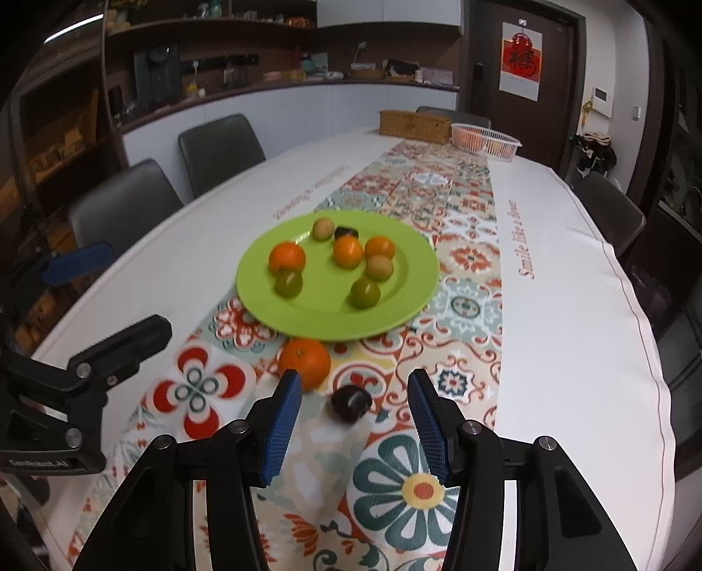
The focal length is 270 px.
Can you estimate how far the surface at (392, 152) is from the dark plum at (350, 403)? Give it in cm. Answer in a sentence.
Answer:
The vector from the dark plum at (350, 403) to the surface at (392, 152) has a length of 71 centimetres.
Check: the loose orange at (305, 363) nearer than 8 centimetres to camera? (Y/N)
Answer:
N.
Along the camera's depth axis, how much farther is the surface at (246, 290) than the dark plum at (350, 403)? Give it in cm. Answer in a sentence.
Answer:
The depth gap between the dark plum at (350, 403) and the farther surface at (246, 290) is 8 centimetres.
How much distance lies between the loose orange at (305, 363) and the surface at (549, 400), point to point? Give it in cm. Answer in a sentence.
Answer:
The 3D distance between the loose orange at (305, 363) and the surface at (549, 400) comes to 21 centimetres.
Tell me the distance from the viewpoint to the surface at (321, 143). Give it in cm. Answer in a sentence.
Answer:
The picture puts the surface at (321, 143) at a depth of 77 centimetres.
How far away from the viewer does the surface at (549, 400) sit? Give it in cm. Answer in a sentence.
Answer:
The surface at (549, 400) has a depth from the camera of 18 centimetres.
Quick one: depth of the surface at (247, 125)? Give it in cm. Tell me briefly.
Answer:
The depth of the surface at (247, 125) is 94 centimetres.
